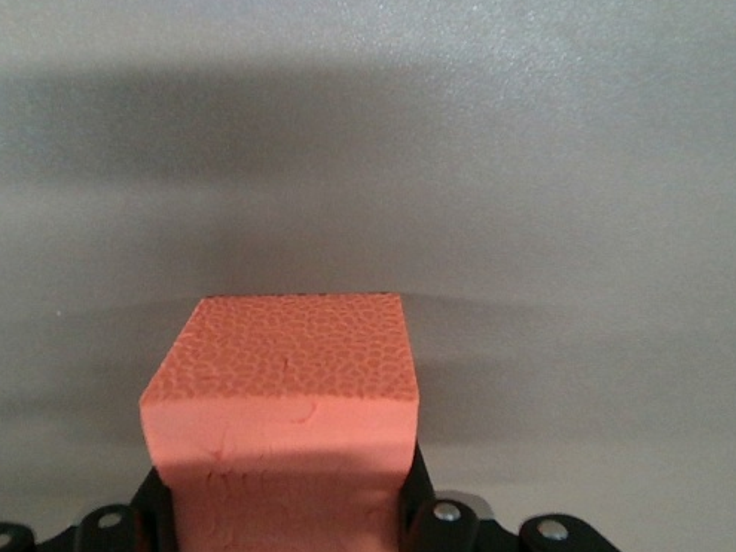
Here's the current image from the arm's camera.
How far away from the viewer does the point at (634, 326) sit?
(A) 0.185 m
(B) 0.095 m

(A)

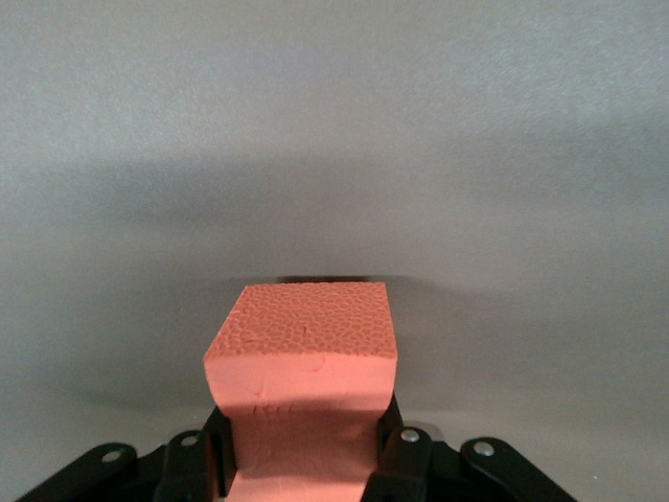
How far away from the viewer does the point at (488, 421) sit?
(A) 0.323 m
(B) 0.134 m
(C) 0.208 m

(C)

